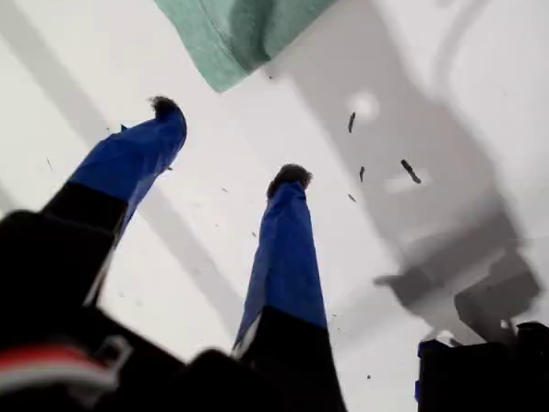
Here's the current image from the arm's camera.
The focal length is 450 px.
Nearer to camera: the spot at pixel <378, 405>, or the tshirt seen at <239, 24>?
The tshirt seen at <239, 24> is closer to the camera.
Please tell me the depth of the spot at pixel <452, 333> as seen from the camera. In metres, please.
Maybe 0.285 metres.
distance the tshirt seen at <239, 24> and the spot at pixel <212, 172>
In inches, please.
Estimated: 3.7 inches.
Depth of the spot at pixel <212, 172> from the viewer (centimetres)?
The spot at pixel <212, 172> sits about 28.2 centimetres away.
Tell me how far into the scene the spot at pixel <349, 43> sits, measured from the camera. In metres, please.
Its depth is about 0.210 metres.
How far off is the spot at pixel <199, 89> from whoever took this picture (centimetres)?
It's roughly 25.2 centimetres from the lens.
